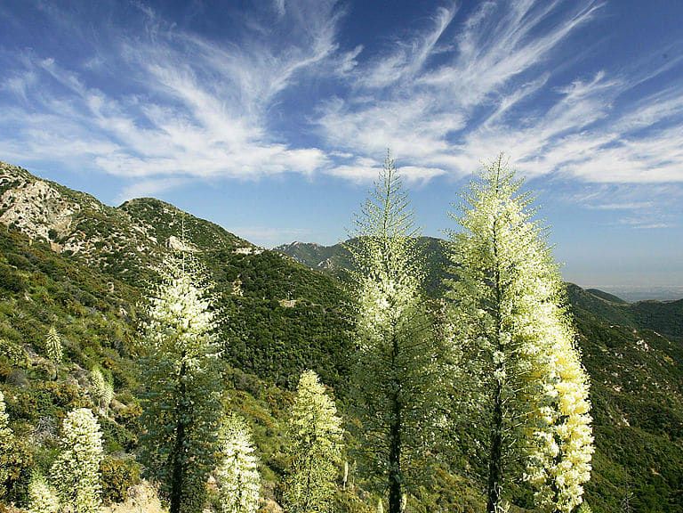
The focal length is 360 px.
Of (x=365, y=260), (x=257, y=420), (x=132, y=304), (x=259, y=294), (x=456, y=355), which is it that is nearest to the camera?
(x=456, y=355)

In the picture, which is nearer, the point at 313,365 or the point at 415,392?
the point at 415,392

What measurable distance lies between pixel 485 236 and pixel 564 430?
435 centimetres

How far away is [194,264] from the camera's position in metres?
8.51

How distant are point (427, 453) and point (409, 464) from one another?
47 centimetres

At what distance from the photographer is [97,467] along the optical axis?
12.4 meters

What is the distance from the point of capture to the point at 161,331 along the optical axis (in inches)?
307

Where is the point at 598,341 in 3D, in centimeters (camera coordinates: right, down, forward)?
(5317, 1765, 7048)

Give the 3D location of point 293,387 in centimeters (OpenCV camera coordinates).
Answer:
(-482, 1366, 3801)

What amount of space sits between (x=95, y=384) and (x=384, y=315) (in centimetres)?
1730

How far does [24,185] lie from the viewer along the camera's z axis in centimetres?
5463

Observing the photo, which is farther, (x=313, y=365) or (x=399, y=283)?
(x=313, y=365)

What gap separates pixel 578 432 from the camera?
7460 mm

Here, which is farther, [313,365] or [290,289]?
[290,289]

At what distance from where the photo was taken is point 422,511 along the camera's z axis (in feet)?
86.4

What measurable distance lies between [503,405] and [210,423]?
5815 millimetres

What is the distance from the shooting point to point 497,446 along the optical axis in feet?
21.0

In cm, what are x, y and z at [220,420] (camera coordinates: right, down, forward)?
(-258, 356, 806)

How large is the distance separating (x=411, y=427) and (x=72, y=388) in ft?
53.2

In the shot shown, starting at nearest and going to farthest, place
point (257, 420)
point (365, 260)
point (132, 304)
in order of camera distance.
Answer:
point (365, 260)
point (257, 420)
point (132, 304)

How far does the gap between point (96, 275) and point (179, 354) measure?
33.6m

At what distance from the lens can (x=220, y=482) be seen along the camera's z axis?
15830mm

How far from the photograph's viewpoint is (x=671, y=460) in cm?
5270
